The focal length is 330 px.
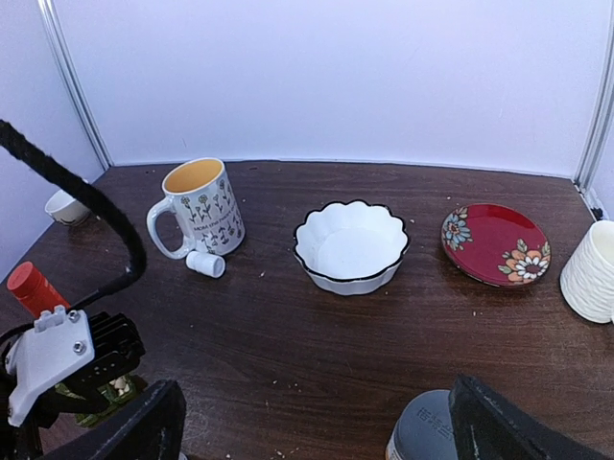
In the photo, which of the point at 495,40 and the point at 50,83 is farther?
the point at 50,83

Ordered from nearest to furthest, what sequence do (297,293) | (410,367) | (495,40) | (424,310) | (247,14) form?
1. (410,367)
2. (424,310)
3. (297,293)
4. (495,40)
5. (247,14)

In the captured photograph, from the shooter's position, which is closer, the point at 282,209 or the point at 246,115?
the point at 282,209

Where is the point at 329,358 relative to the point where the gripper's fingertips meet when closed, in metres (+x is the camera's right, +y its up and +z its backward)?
(0.017, -0.081, -0.225)

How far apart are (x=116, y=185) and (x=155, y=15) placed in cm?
40.2

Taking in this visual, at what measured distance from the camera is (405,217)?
1.535ft

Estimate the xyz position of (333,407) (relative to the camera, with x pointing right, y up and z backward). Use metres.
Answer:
(0.021, -0.171, -0.276)

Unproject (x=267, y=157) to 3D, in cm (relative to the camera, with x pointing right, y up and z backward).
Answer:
(-9.6, 15.1, -69.0)

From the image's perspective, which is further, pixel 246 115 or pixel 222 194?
pixel 246 115

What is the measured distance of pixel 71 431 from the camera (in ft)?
0.838

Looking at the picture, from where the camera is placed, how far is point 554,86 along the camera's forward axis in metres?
0.427

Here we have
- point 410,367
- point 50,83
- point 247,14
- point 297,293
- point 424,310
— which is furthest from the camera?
point 50,83

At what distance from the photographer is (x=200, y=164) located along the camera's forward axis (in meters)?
0.436

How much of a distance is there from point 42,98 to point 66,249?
416 mm

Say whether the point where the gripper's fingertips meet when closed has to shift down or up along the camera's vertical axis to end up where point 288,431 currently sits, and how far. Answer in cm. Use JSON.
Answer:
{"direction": "down", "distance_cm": 13.5}

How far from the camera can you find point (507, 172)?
52.8 cm

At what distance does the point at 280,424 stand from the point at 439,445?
0.552 ft

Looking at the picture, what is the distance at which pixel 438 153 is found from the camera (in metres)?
0.578

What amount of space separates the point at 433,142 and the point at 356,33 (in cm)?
24.3

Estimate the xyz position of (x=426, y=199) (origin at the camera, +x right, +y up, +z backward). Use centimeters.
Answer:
(18.1, 4.4, -49.2)

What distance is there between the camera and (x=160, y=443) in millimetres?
78

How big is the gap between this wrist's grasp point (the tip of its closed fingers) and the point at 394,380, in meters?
0.232

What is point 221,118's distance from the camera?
0.645 metres

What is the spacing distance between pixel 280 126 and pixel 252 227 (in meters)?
0.245

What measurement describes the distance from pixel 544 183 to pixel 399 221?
33.9cm

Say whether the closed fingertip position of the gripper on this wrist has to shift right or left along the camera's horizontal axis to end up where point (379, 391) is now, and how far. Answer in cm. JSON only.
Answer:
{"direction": "right", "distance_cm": 6.4}

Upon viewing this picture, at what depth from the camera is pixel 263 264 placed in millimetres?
431
